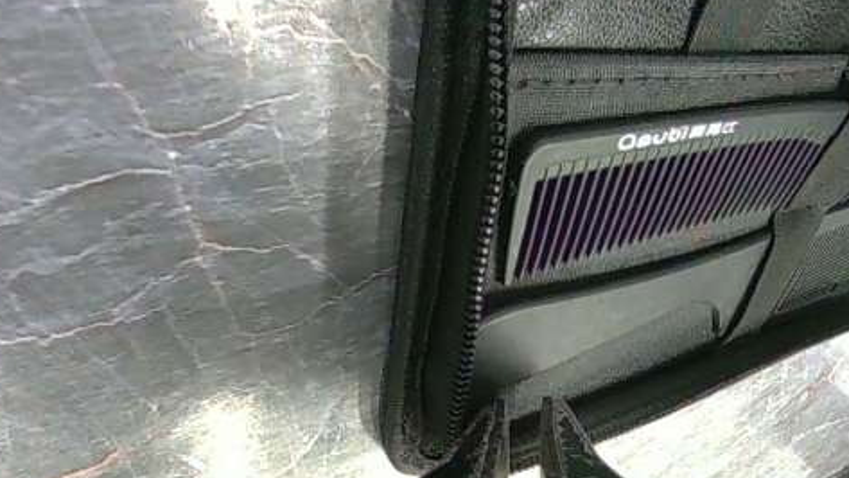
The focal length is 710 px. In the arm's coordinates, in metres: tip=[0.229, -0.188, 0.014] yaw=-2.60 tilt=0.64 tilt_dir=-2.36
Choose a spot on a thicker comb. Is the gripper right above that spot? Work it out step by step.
Thicker comb: pixel (663, 196)
Spot straight below the gripper: (508, 401)
Gap right in the image: about 0.037 m
Gap up in the image: about 0.040 m
Image right, in the arm's axes = (cos(yaw), sin(yaw)) = (cos(-2.60), sin(-2.60)) = (-0.857, -0.516)
Image up, in the arm's axes = (-sin(yaw), cos(yaw)) = (0.516, -0.857)
Move = gap right * image right + gap up * image up = 0.037 * (-0.857, -0.516) + 0.040 * (0.516, -0.857) = (-0.011, -0.053) m
Target = tip + move = (0.229, -0.188) + (-0.011, -0.053) = (0.218, -0.241) m
Distance to move = sqrt((-0.011)^2 + (-0.053)^2) = 0.054 m
Lined up (within 0.02 m)? 0.054 >= 0.02, so no
